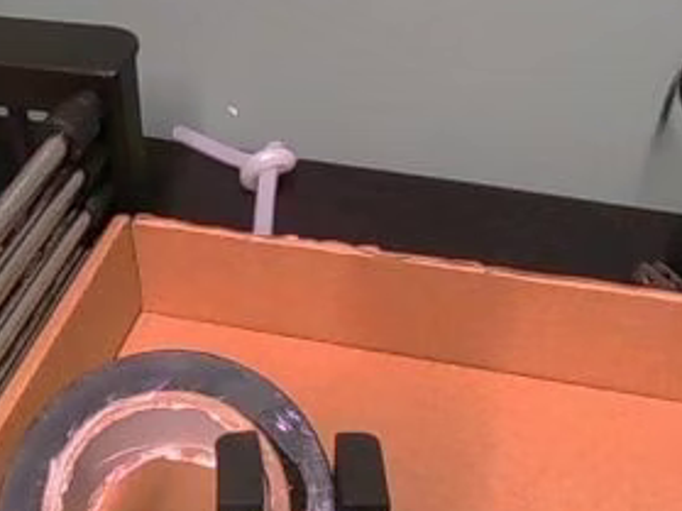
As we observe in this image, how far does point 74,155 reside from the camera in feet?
0.90

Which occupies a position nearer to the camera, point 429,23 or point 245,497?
point 245,497

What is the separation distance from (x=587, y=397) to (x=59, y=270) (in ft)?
0.54

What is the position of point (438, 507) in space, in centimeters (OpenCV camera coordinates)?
(2.6, 6.7, 26.9)

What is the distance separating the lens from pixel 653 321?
28.6 cm

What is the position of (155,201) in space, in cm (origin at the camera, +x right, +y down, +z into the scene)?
(-7.5, -2.2, 38.2)

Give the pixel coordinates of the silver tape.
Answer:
(121,495)

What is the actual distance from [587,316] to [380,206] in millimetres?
112

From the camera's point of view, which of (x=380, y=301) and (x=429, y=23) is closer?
(x=380, y=301)

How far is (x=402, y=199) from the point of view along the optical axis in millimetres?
382

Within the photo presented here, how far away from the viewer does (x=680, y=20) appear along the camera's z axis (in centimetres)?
34.4

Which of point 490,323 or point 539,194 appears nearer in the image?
point 490,323

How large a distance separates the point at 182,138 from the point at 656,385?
0.715ft

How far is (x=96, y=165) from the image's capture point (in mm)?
292

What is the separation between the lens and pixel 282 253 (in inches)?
11.76

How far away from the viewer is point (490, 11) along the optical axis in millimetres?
356

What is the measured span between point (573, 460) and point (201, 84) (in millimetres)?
218

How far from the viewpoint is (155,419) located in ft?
0.62

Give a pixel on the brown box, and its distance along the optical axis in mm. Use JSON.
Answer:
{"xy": [455, 306], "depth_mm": 297}
